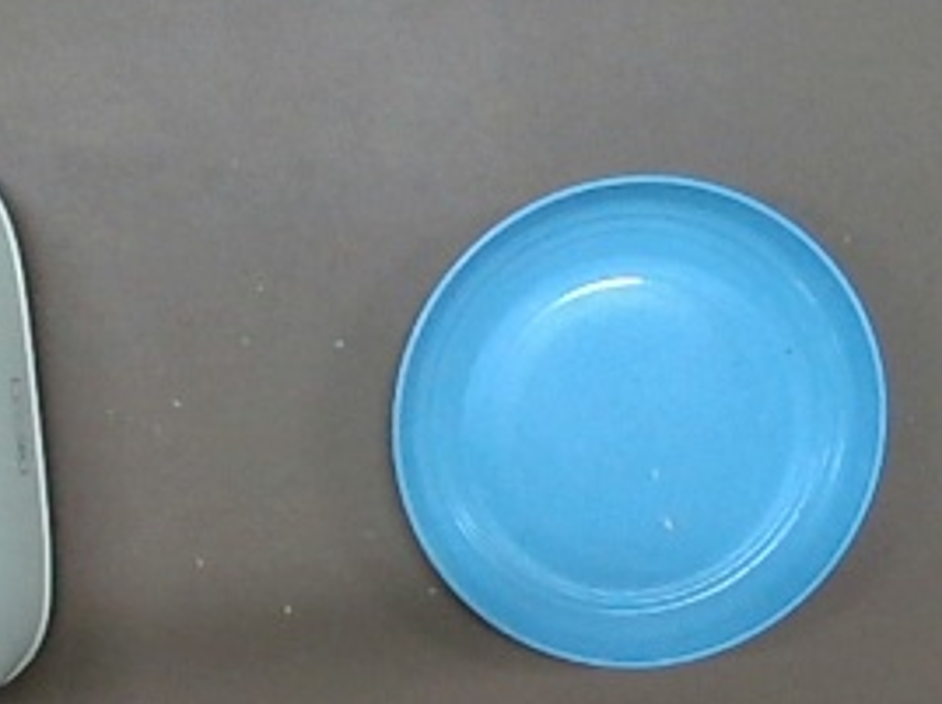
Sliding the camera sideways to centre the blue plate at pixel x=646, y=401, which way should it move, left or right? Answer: right
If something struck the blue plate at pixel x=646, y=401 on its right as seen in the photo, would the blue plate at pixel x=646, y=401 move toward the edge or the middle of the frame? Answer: the middle
